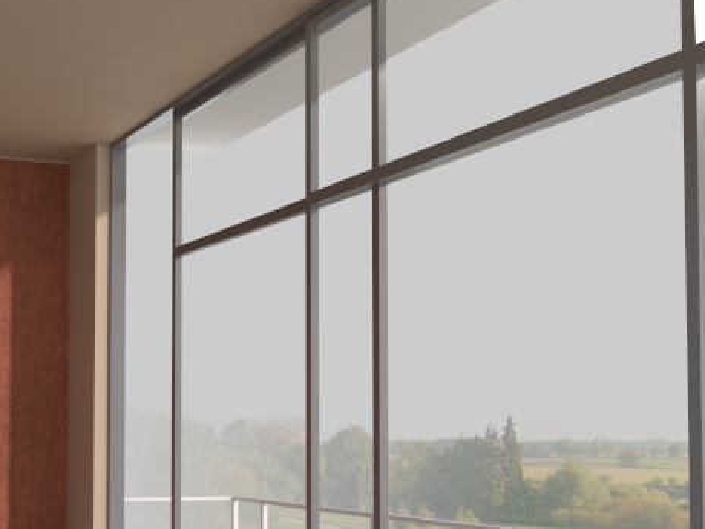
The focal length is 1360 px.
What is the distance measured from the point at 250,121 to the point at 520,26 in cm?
1801

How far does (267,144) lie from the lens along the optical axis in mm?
25604

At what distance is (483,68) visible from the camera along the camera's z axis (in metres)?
24.9

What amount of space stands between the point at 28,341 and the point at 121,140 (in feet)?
4.64

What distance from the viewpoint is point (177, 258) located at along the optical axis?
23.0ft

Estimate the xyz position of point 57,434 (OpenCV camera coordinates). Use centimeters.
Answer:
(-181, 104, 819)

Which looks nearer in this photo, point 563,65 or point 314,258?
point 314,258

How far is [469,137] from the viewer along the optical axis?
14.6 feet

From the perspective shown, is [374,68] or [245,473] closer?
[374,68]

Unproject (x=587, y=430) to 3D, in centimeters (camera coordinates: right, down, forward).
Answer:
(398, 284, 2374)

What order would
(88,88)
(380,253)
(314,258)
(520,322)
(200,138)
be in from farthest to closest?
(520,322) > (200,138) > (88,88) > (314,258) > (380,253)

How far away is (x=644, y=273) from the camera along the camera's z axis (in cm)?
2386

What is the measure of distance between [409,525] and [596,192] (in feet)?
21.7

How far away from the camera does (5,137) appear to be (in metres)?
7.70

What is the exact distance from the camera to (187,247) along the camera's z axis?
6.84 m

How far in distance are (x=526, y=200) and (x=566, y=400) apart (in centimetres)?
357

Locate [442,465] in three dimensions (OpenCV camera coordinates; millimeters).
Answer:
(1574, 3547, 24191)

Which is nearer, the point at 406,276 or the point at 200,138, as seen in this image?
the point at 200,138

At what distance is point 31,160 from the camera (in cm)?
832

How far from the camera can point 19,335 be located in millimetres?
8153

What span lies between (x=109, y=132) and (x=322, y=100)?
17982 mm

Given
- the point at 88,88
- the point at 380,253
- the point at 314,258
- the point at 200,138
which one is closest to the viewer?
the point at 380,253

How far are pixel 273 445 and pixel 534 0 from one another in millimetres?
9149
